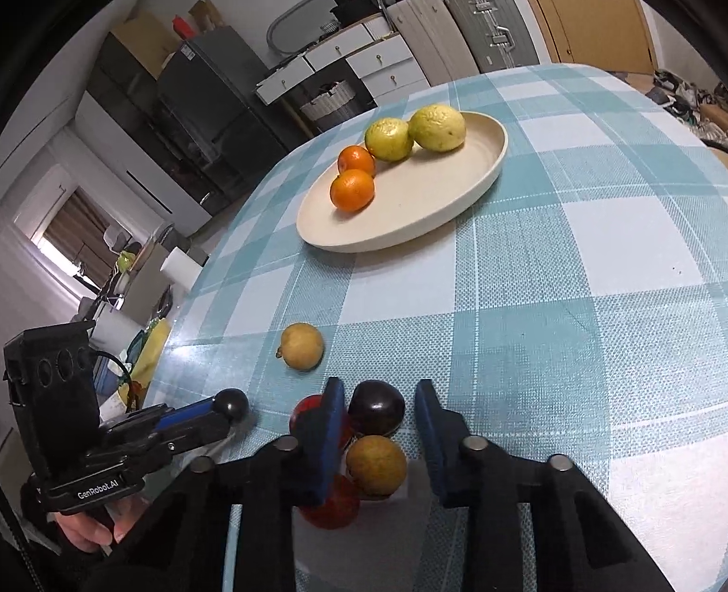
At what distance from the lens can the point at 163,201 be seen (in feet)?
9.167

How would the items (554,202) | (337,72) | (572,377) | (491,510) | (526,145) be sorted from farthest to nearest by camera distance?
(337,72), (526,145), (554,202), (572,377), (491,510)

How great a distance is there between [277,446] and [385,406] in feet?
0.193

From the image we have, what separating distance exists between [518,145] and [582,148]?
6.1 cm

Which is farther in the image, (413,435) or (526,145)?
(526,145)

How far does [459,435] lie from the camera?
82mm

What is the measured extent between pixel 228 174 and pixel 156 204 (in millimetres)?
1256

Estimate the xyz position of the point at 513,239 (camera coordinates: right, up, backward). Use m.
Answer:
(0.091, 0.036, -0.159)

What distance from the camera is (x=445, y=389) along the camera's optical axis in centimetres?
13.1

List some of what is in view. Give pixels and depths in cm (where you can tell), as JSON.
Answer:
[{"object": "larger dark plum", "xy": [377, 407], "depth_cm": 12.1}, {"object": "cream oval plate", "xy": [439, 199]}, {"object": "brown fruit", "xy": [375, 466], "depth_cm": 10.3}, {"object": "brownish-yellow fruit", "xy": [301, 346], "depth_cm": 17.1}]

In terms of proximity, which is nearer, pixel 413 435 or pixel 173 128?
pixel 413 435

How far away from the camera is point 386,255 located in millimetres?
210

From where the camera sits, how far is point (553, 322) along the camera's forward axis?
11.8cm

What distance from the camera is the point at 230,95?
5.759 ft

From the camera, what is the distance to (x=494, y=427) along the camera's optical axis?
108mm

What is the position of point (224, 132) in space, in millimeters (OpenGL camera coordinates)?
(-1260, 1483, -2079)

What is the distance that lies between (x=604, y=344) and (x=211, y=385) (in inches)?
11.91

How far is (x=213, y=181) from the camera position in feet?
8.754
